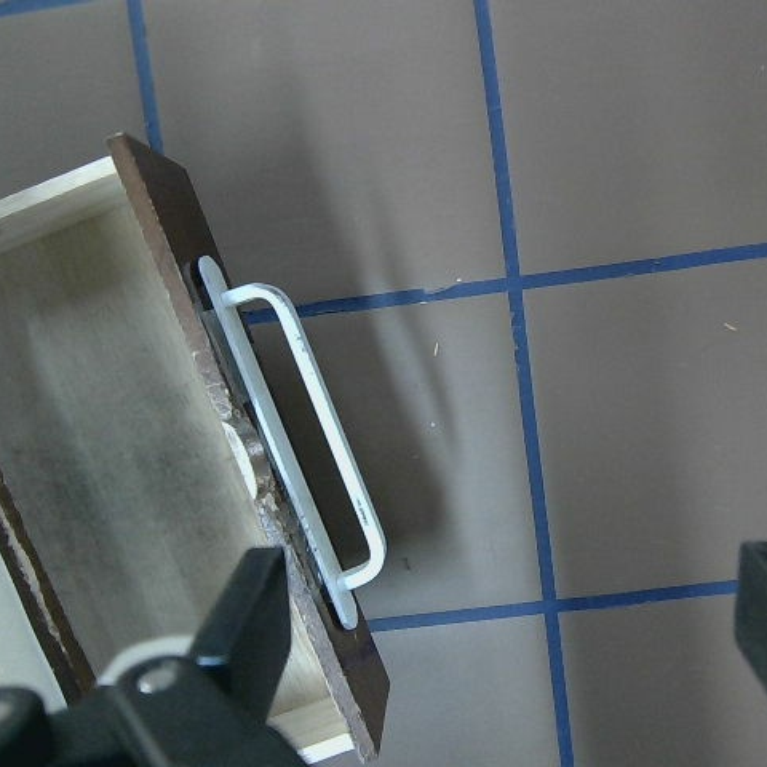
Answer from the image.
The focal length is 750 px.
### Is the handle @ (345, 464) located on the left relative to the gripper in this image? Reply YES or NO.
YES

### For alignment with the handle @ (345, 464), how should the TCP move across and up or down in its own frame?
Go 74 millimeters left and 49 millimeters down.

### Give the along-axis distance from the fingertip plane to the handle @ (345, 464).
Around 214 millimeters to go.

